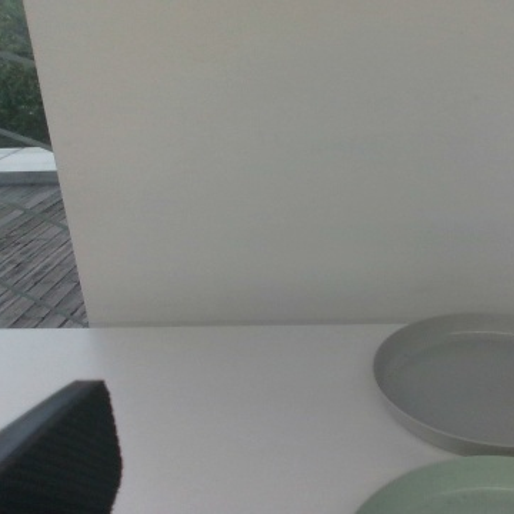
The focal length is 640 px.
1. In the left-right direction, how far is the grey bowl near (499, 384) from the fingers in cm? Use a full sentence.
The side offset from the fingertips to the grey bowl near (499, 384) works out to 11.8 cm to the right.
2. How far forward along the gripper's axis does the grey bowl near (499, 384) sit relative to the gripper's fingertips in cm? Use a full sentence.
The remaining forward travel before the fingers are even with the grey bowl near (499, 384) is 32.7 cm.
